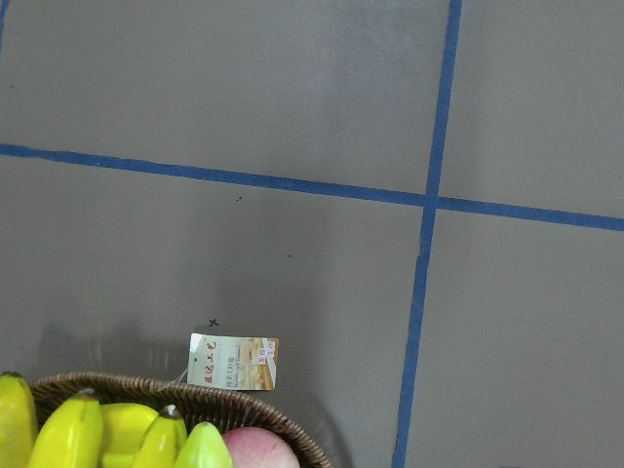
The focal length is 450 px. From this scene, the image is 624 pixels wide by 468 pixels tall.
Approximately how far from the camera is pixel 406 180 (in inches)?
14.80

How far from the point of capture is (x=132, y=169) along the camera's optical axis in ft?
1.288

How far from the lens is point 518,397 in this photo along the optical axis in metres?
0.361

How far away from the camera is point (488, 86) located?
375 mm

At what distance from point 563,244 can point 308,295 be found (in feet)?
0.692

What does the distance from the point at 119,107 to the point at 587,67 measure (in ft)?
1.306

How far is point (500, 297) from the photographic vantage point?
14.40 inches

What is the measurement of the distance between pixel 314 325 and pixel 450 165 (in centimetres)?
17.5

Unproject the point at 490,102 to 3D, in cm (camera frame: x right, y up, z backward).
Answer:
(14.7, 10.8, -37.4)

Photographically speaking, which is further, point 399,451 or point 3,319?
point 3,319

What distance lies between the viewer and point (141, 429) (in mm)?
326

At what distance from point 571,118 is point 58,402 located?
46.8 centimetres

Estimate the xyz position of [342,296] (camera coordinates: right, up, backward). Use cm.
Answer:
(2.4, -5.4, -37.5)

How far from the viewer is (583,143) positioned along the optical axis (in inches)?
14.46

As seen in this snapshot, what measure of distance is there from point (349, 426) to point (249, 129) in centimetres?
26.2

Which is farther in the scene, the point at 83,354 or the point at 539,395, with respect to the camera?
the point at 83,354

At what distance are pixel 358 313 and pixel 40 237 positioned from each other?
0.285 m

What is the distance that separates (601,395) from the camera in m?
0.357

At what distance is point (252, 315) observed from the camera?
37.9 cm

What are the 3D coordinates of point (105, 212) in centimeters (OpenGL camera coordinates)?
(-18.1, 1.8, -39.2)
